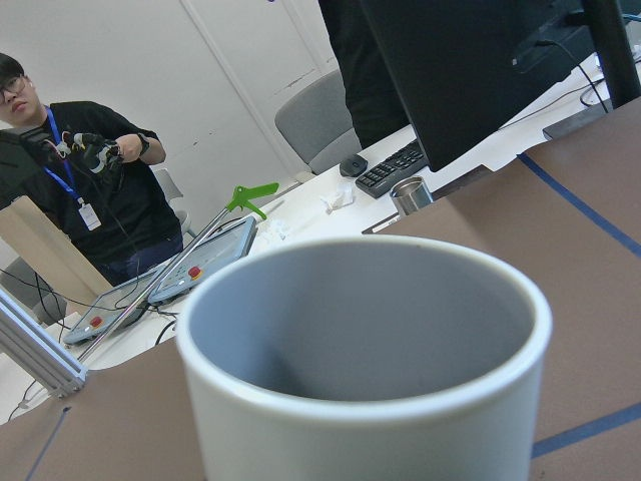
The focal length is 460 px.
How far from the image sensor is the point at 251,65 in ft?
7.691

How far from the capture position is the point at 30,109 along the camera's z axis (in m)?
1.601

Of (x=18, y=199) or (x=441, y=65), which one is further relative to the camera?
(x=18, y=199)

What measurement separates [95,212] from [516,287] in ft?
5.777

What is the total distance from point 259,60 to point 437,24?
1911 millimetres

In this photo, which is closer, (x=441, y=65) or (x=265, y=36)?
(x=441, y=65)

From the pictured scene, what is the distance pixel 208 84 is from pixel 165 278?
1454 mm

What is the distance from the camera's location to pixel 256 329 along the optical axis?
14.5 cm

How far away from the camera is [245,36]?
228.5 cm

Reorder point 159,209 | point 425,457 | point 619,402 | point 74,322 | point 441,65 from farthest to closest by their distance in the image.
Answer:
point 159,209 → point 74,322 → point 441,65 → point 619,402 → point 425,457

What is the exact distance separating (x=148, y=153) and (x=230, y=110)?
822 millimetres

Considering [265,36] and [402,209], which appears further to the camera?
[265,36]

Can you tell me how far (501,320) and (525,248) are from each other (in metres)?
0.393

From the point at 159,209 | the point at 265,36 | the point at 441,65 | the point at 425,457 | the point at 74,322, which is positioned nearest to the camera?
the point at 425,457

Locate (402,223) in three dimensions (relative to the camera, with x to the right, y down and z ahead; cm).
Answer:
(11.4, -2.1, 65.7)

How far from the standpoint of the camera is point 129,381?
71.5 cm

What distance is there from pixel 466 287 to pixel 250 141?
246.4 cm

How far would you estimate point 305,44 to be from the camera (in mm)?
2320

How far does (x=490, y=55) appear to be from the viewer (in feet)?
2.090

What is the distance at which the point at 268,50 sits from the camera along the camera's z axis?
7.611 ft

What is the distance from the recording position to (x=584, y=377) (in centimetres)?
33.8

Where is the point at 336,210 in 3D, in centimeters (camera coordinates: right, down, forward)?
(3.3, -6.5, 107.7)

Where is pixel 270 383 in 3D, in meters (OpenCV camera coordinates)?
(-0.016, 0.047, 0.150)
